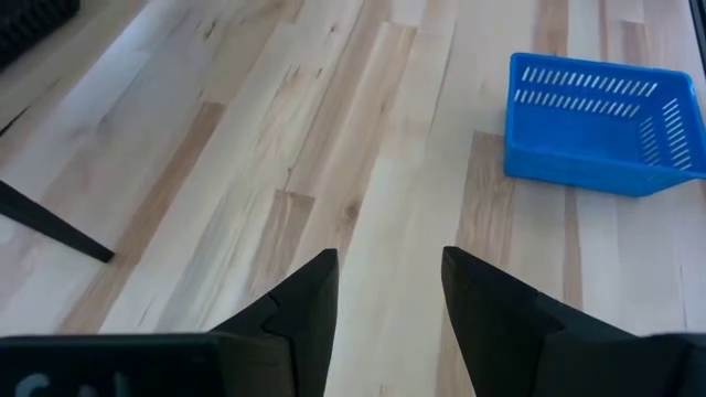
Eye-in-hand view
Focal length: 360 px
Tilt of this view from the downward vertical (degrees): 28 deg
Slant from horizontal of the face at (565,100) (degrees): 83 deg
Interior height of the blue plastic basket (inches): 2.2 inches
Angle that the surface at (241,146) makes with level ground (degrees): 0 deg
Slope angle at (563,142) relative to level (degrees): 1 deg
